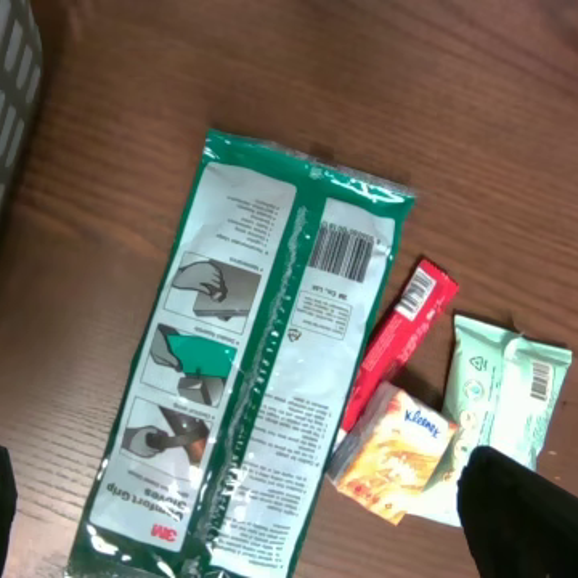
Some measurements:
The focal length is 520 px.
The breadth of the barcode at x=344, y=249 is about 1.4 in.
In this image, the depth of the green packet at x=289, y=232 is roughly 12.9 in.
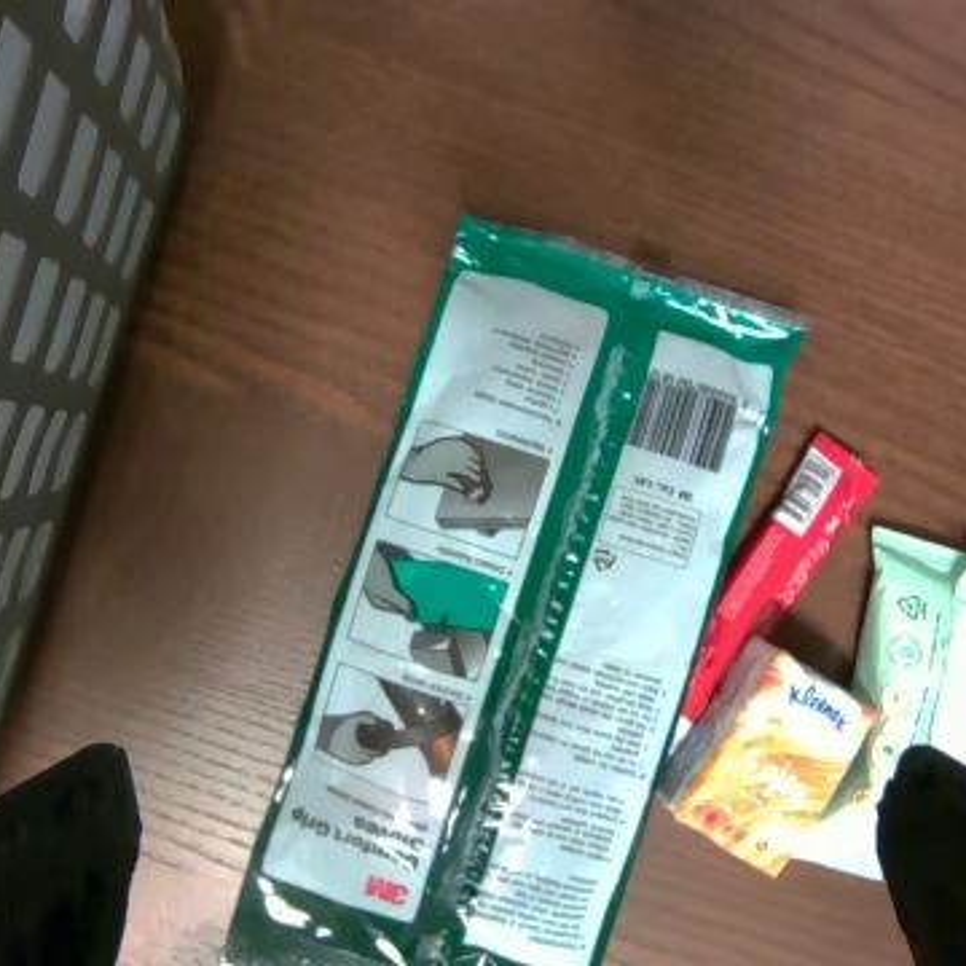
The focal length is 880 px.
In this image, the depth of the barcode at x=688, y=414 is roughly 12.9 in.
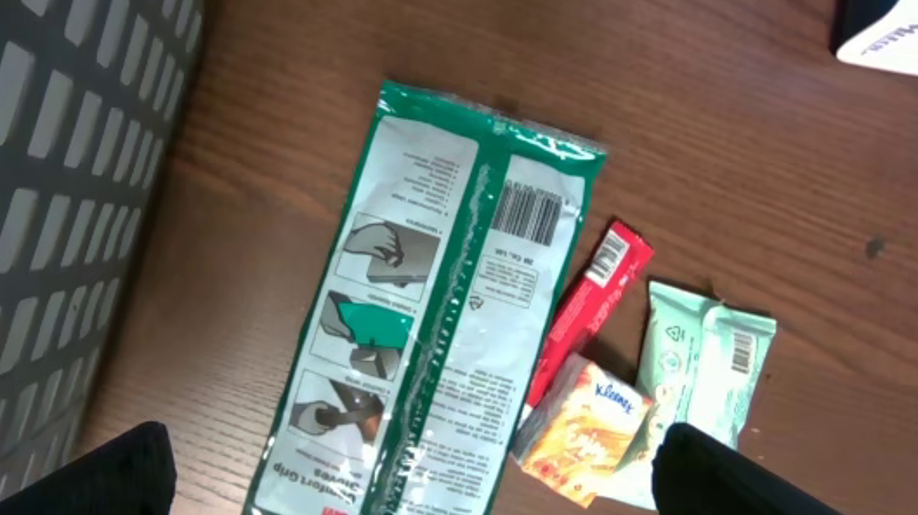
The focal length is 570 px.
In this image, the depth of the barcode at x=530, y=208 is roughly 12.9 in.
